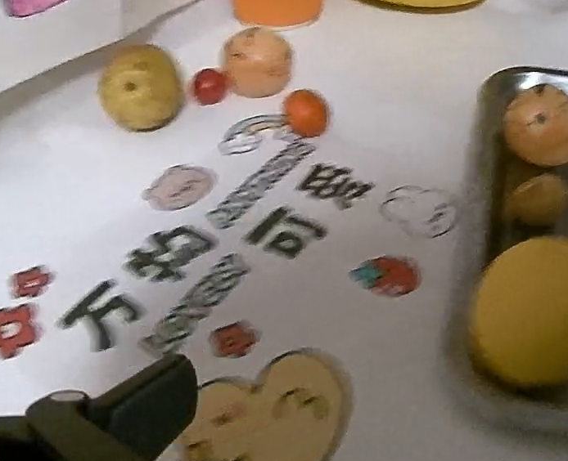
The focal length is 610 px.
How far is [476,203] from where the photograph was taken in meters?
0.304

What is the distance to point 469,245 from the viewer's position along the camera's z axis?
0.280m

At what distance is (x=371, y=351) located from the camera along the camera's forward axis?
250mm

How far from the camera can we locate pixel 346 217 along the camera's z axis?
31.5 centimetres

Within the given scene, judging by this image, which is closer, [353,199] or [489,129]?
[353,199]

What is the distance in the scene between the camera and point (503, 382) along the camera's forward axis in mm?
221

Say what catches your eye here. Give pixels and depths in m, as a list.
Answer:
- small brownish fruit [538, 199]: 0.293 m
- yellow-green pear-like fruit [141, 88]: 0.346 m
- tiny red cherry tomato [208, 86]: 0.393 m
- peach-coloured round fruit [259, 64]: 0.385 m
- tan round fruit [546, 125]: 0.322 m
- large round yellow fruit [538, 313]: 0.207 m

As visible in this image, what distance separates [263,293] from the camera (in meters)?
0.277

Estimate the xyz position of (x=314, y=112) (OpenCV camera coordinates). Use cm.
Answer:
(1.8, -7.0, 35.8)

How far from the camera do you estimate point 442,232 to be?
0.304 metres

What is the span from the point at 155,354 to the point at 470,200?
175mm

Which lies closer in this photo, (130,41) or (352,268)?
(352,268)

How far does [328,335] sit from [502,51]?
0.332 metres

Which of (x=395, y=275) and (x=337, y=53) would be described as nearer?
(x=395, y=275)

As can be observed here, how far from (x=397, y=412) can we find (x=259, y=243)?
0.372ft

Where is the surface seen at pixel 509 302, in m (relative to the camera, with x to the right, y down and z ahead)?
(0.082, 0.027, 0.212)

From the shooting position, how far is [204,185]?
1.102ft

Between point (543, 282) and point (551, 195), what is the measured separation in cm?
10.1
